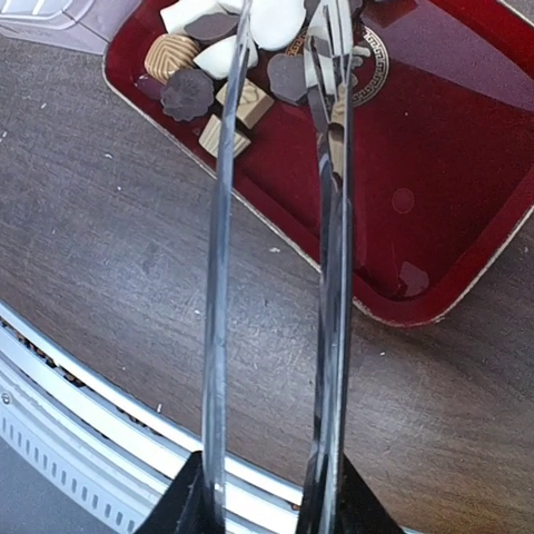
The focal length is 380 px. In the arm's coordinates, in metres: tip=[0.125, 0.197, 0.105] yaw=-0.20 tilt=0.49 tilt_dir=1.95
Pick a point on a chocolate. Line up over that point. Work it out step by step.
Chocolate: pixel (187, 94)
Going straight down, the gripper lands at: (321, 368)
Offset right in the picture ≈ -0.060 m
Offset up in the picture ≈ 0.141 m
Picture right, in the arm's axes = (cos(yaw), sin(yaw)) = (cos(-0.20), sin(-0.20)) = (0.980, -0.199)
Picture up, in the arm's axes = (-sin(yaw), cos(yaw)) = (0.199, 0.980)
Move = offset right × picture right + offset up × picture up = -0.060 × (0.980, -0.199) + 0.141 × (0.199, 0.980) = (-0.031, 0.150) m
Target = tip + move = (0.125, 0.197) + (-0.031, 0.150) = (0.094, 0.347) m
Distance to move = √((-0.031)² + 0.150²) = 0.153 m
Already lined up (within 0.02 m)? 0.153 ≥ 0.02, so no
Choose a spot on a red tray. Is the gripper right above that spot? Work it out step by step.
Red tray: pixel (476, 117)
Going straight down, the gripper lands at: (321, 368)
Offset right in the picture ≈ 0.083 m
Offset up in the picture ≈ 0.124 m
Picture right, in the arm's axes = (cos(yaw), sin(yaw)) = (cos(-0.20), sin(-0.20)) = (0.980, -0.199)
Picture up, in the arm's axes = (-sin(yaw), cos(yaw)) = (0.199, 0.980)
Move = offset right × picture right + offset up × picture up = 0.083 × (0.980, -0.199) + 0.124 × (0.199, 0.980) = (0.106, 0.105) m
Target = tip + move = (0.125, 0.197) + (0.106, 0.105) = (0.231, 0.302) m
Distance to move = √(0.106² + 0.105²) = 0.149 m
Lined up (within 0.02 m)? 0.149 ≥ 0.02, so no
